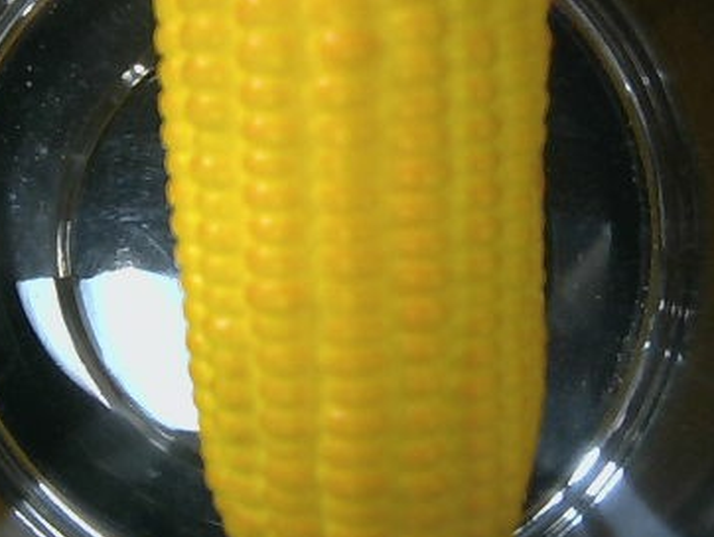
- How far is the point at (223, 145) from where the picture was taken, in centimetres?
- Its depth is about 11.0 cm.
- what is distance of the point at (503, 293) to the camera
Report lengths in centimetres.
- The camera is 11.6 cm from the point at (503, 293).
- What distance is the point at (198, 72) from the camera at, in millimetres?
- It's 110 mm away.
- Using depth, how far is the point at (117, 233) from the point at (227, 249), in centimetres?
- That's roughly 14.3 cm.
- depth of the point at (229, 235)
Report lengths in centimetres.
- Maybe 11.2 cm.
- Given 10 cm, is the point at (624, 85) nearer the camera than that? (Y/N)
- N
